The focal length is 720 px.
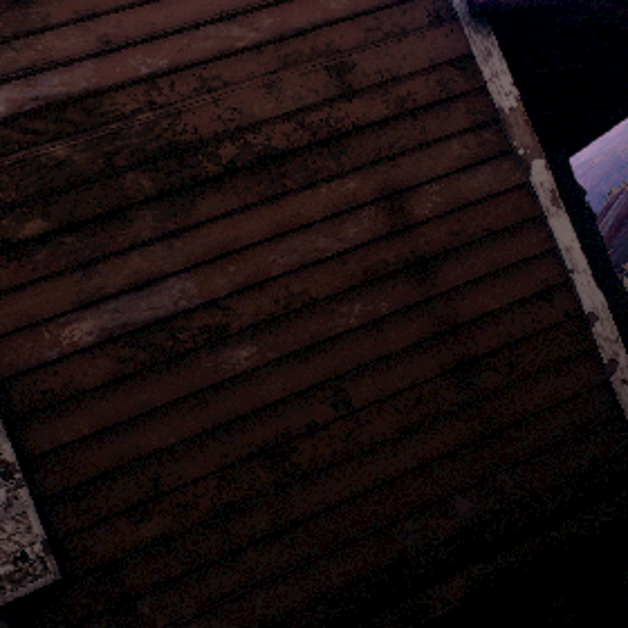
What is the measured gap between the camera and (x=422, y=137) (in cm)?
417

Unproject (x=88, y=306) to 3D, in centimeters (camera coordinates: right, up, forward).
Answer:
(-117, 5, 396)

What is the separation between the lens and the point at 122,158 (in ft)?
13.2

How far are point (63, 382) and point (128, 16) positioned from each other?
204 centimetres

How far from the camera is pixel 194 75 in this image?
4.12 metres

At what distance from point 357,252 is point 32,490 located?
2.09m

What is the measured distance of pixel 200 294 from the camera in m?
4.00

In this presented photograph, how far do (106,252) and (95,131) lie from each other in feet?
2.22

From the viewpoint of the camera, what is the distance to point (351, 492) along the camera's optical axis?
3966 millimetres

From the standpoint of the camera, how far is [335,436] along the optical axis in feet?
13.1

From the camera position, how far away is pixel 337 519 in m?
3.96

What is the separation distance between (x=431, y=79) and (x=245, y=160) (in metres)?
1.22

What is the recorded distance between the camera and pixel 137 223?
4.01m

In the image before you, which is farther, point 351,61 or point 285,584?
point 351,61

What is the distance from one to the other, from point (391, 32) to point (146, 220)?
182cm

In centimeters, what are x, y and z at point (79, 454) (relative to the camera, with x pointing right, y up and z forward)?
(-118, -71, 389)

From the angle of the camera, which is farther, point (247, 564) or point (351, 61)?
point (351, 61)

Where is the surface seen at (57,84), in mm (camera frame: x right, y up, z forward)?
(-1372, 1257, 4046)

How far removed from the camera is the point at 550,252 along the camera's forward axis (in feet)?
13.7

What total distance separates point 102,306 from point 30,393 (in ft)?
1.84
